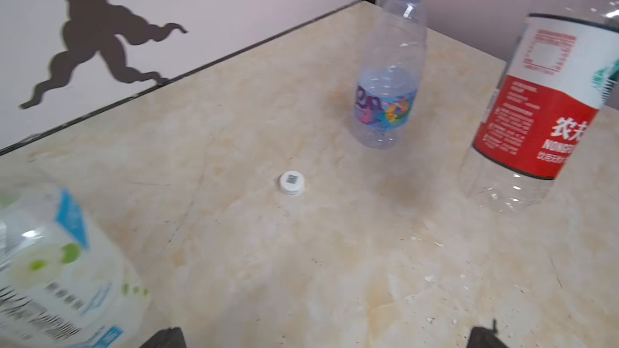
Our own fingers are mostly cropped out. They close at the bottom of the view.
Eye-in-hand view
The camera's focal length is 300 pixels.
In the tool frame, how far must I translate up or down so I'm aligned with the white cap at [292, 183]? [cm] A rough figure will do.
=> down 8 centimetres
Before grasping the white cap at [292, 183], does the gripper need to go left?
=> yes
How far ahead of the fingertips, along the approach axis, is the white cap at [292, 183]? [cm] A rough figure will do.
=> about 26 centimetres
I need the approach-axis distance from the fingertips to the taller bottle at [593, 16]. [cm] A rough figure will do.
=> about 13 centimetres
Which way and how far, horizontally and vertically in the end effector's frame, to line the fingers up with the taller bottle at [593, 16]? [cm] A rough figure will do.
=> right 16 centimetres, up 9 centimetres
